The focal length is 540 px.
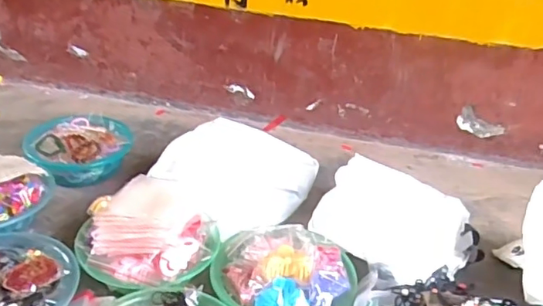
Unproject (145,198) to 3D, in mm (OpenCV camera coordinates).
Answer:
(-222, 80, 954)

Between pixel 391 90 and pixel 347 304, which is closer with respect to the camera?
pixel 347 304

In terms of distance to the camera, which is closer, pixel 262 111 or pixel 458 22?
pixel 458 22

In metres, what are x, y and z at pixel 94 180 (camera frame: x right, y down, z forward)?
(-0.381, 0.059, 1.166)

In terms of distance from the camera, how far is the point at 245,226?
1.030 meters

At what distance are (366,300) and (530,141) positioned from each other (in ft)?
2.690

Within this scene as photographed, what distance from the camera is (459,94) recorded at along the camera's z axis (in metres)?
1.398

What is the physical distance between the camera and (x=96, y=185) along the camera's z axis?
1.182 m

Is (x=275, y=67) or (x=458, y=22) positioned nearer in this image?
(x=458, y=22)

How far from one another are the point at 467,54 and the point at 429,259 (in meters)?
0.584

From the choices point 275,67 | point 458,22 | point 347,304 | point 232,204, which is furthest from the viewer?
point 275,67

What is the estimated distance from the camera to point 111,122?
4.082 ft

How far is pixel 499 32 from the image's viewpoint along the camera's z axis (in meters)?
1.302

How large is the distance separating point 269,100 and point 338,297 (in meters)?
0.752

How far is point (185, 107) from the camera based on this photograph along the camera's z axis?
5.056ft

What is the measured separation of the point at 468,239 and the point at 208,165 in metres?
0.551

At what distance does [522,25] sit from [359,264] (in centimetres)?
74.9

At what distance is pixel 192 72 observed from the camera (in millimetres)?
1483

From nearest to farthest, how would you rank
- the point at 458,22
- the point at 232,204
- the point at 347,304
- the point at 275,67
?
the point at 347,304, the point at 232,204, the point at 458,22, the point at 275,67

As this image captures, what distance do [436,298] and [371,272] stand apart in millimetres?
123

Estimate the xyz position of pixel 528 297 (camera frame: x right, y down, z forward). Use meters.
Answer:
(0.426, 0.240, 0.898)

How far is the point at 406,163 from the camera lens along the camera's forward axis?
141.3 cm

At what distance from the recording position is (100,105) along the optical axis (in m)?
1.511
